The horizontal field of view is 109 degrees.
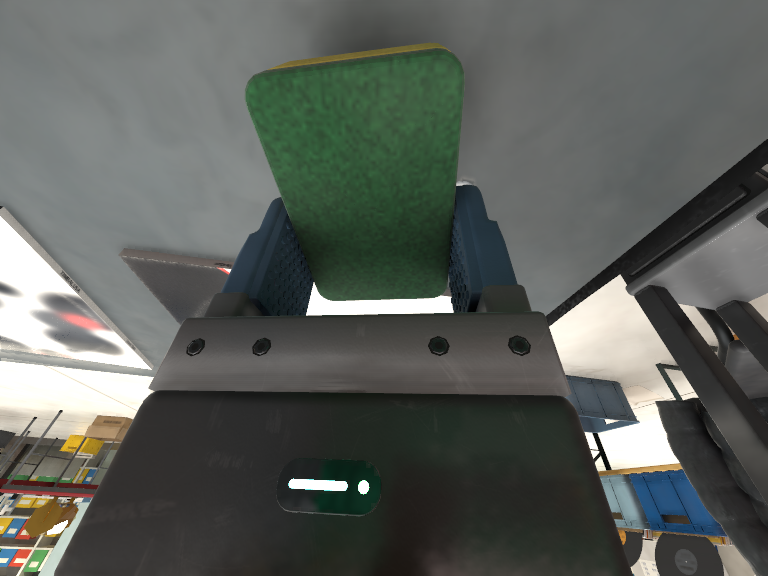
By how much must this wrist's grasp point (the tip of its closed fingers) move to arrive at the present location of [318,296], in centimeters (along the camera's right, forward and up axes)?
(-5.7, 12.5, -3.7)

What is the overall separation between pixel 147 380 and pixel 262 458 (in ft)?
9.915

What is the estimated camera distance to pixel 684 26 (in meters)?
0.109

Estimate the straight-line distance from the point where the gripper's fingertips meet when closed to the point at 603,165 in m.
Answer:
0.135

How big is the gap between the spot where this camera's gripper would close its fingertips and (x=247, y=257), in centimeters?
5.8

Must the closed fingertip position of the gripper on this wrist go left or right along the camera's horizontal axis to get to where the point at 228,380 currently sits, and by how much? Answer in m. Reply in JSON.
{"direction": "left", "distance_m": 0.033}

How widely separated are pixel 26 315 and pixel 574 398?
7.116 feet

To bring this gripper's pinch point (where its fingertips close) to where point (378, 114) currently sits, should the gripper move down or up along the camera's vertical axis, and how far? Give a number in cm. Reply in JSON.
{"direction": "up", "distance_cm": 2.2}

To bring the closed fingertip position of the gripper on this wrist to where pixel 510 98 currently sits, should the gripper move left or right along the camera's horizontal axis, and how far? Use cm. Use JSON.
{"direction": "right", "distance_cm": 6.4}

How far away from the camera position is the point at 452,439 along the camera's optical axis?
0.052 m

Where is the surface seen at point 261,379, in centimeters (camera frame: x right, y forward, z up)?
(-2.8, 6.3, -2.1)

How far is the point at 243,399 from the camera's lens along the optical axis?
60mm

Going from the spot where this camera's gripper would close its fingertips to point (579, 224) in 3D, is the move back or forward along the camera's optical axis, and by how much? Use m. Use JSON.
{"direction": "forward", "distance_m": 0.058}

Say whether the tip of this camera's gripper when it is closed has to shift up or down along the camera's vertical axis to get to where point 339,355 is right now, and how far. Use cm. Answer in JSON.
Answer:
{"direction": "down", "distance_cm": 4.5}

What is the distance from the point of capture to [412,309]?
26.2 cm

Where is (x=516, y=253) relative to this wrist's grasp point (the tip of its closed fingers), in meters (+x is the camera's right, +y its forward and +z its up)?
(0.105, 0.082, -0.003)

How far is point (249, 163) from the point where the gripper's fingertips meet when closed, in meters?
0.096

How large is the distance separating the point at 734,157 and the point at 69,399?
4624 millimetres

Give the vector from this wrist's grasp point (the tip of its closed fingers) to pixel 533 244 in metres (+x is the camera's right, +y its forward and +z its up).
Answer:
(0.114, 0.074, 0.003)

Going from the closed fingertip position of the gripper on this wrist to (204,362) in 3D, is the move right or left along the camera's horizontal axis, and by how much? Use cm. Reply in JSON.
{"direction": "left", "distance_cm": 4.1}
